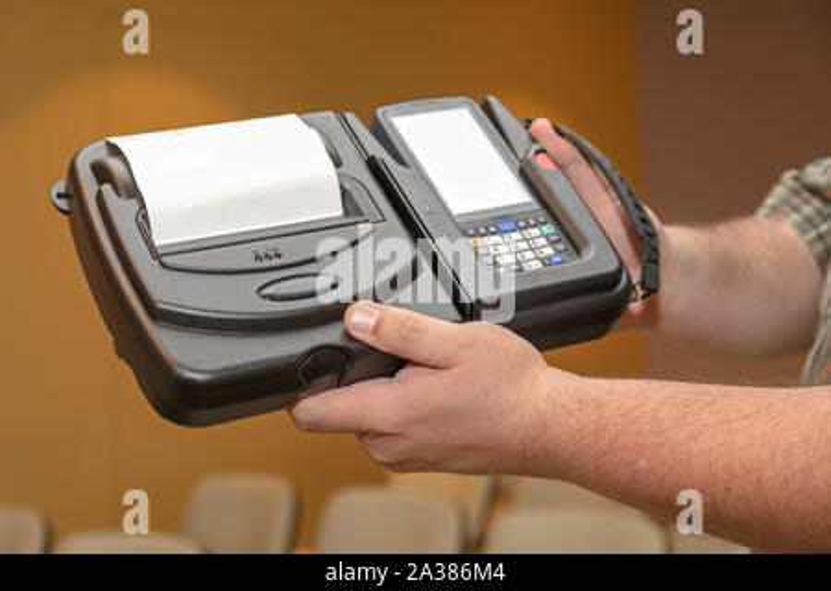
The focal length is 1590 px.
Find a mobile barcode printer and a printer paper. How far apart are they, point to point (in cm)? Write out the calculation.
Mobile barcode printer: at (283, 276), depth: about 92.2 cm
Printer paper: at (231, 178), depth: about 92.8 cm
Gap across the image: about 6.5 cm
Depth gap = 92.8 - 92.2 = 0.6 cm
Straight-line distance = sqrt(gap across the image^2 + depth gap^2) = sqrt(6.5^2 + 0.6^2) = 6.5 cm
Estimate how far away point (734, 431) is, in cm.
94.8
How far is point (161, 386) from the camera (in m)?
0.885
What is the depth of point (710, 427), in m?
0.953
